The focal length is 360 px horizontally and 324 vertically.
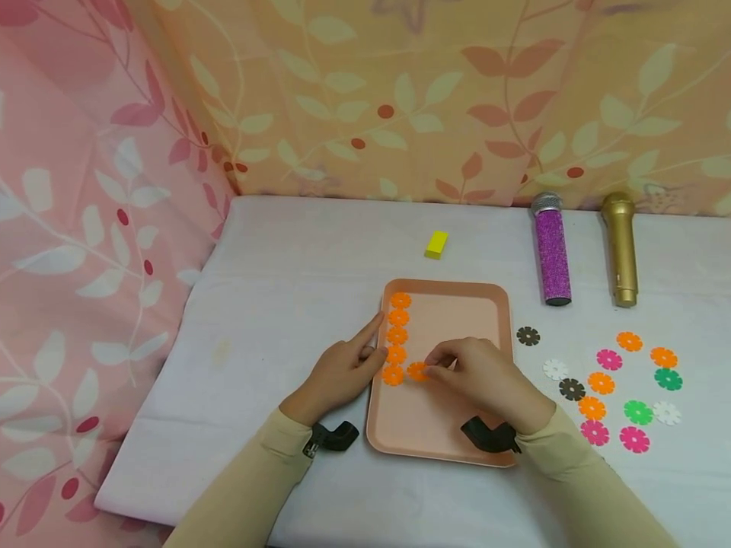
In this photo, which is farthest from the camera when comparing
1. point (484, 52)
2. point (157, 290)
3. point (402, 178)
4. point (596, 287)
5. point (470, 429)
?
point (402, 178)

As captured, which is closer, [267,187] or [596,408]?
[596,408]

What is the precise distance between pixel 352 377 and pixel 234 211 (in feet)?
1.46

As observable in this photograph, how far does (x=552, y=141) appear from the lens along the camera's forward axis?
559mm

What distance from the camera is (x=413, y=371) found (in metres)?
0.46

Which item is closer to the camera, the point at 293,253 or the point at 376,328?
the point at 376,328

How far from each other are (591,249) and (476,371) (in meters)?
0.39

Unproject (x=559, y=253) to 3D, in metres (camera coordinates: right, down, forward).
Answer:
(0.310, -0.036, 0.568)

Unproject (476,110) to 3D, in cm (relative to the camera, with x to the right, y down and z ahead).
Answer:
(15.8, -25.9, 50.8)

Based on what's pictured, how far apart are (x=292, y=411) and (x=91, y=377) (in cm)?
24.8

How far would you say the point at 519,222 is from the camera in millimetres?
661

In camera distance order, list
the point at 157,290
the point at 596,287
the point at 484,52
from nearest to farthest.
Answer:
the point at 484,52, the point at 157,290, the point at 596,287

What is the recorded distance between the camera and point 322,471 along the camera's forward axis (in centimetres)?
45.1

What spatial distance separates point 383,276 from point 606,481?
0.41 m

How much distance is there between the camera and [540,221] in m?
0.61

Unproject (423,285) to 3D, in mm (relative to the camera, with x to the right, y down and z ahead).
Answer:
(92, 21, 564)

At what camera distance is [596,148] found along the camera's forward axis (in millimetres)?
557

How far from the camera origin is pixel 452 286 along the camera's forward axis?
22.06 inches

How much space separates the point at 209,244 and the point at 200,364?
235 millimetres

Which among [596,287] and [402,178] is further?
[402,178]

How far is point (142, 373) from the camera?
0.52 meters

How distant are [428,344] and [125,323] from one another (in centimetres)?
41.4

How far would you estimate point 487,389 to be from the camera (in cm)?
37.3
